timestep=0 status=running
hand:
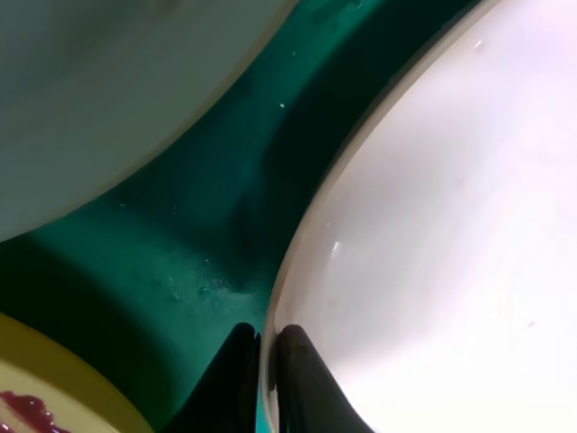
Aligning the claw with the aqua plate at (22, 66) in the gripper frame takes four centimetres to the left and six centimetres up.
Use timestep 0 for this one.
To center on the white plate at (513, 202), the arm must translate right.
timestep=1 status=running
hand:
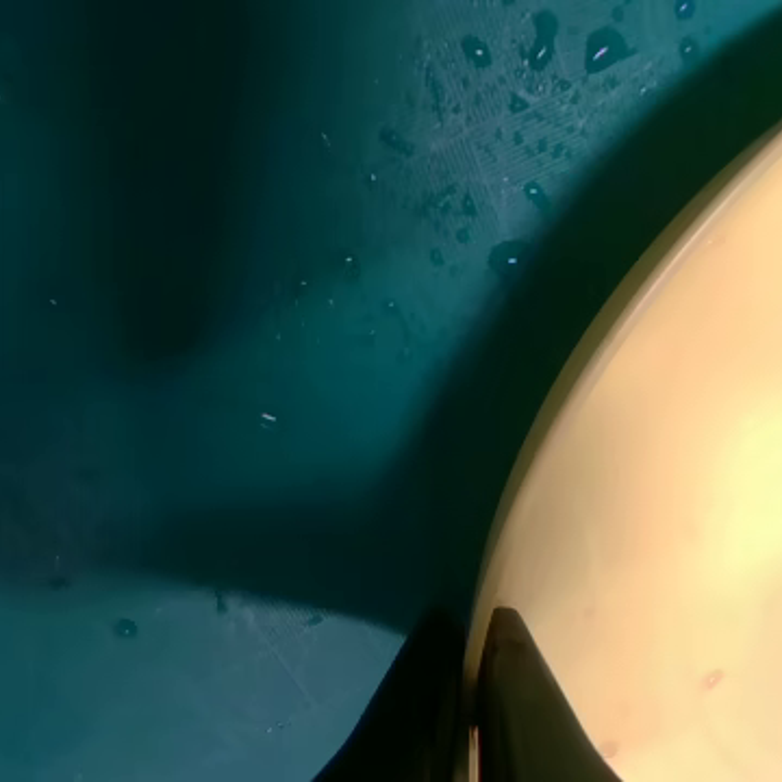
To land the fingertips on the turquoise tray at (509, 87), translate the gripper one centimetre to the right, seven centimetres up and one centimetre forward.
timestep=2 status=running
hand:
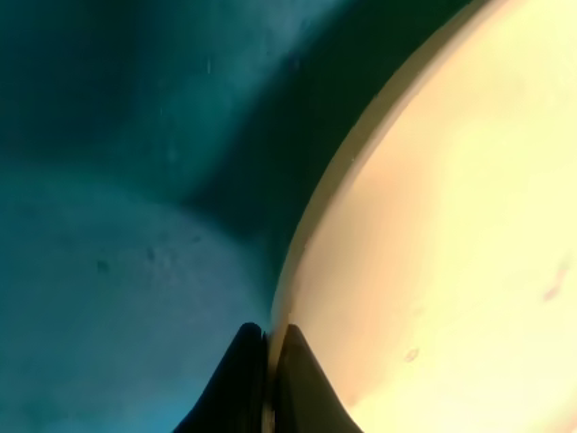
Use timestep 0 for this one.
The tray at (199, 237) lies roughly three centimetres from the fingertips.
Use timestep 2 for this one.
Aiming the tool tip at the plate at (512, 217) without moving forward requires five centimetres to the right and two centimetres up.
